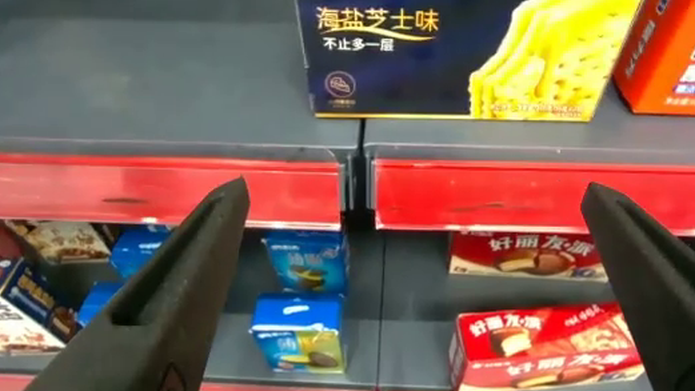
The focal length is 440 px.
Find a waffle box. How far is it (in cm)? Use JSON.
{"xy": [476, 43], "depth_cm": 21.3}
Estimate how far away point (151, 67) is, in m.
0.286
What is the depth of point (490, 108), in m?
0.242
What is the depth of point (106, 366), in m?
0.068
